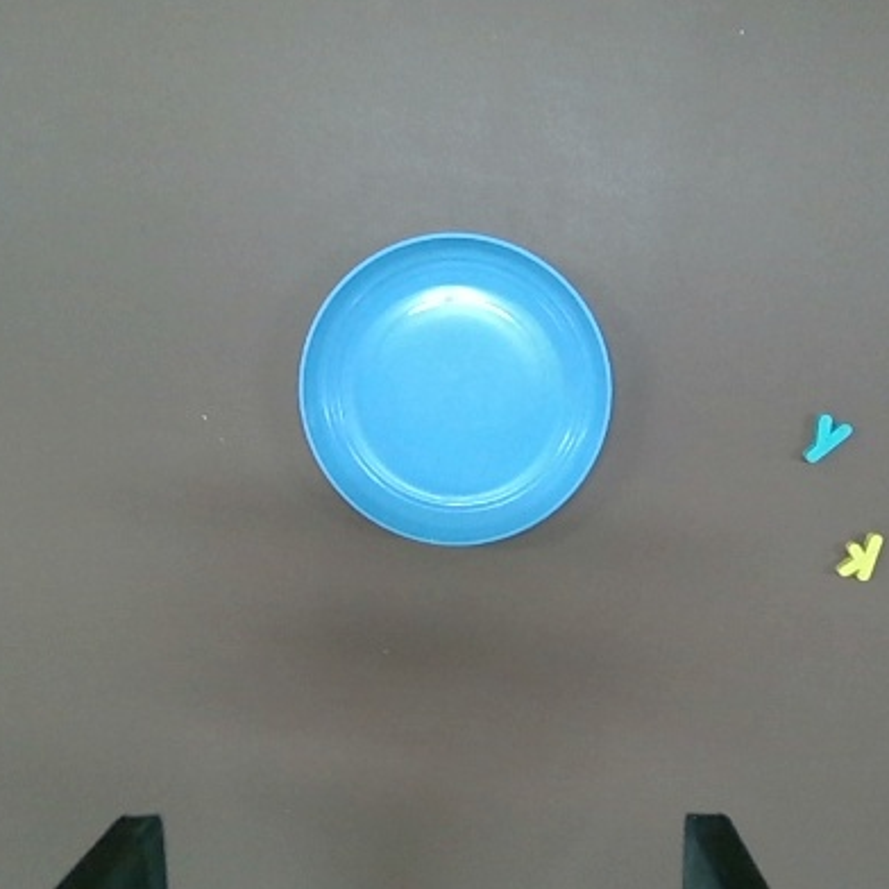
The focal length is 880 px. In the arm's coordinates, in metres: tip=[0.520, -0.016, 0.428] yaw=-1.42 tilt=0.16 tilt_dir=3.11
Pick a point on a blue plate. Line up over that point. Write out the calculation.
Blue plate: at (454, 368)
Going straight down, the gripper lands at: (485, 439)
Error right in the picture ~ -0.019 m
Error up in the picture ~ 0.047 m
Picture right, in the arm's axes = (cos(yaw), sin(yaw)) = (cos(-1.42), sin(-1.42)) = (0.150, -0.989)
Picture up, in the arm's axes = (-sin(yaw), cos(yaw)) = (0.989, 0.150)
Move = error right * picture right + error up * picture up = -0.019 * (0.150, -0.989) + 0.047 * (0.989, 0.150) = (0.044, 0.026) m
Goal = tip + move = (0.520, -0.016) + (0.044, 0.026) = (0.564, 0.010) m
Length of the move = sqrt(0.044**2 + 0.026**2) = 0.051 m
Lined up before moving (within 0.02 m)? 0.051 >= 0.02, so no
